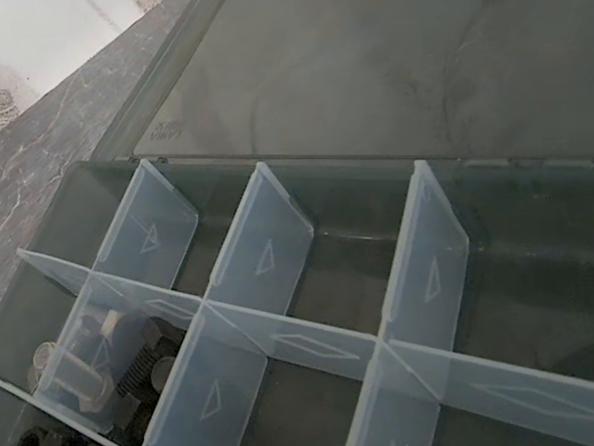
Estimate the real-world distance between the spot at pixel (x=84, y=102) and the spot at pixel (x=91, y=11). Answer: Approximately 3.7in.
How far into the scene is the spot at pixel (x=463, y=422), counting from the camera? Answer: The spot at pixel (x=463, y=422) sits about 9.7in away.
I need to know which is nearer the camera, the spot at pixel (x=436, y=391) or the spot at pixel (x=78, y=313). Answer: The spot at pixel (x=436, y=391) is closest.
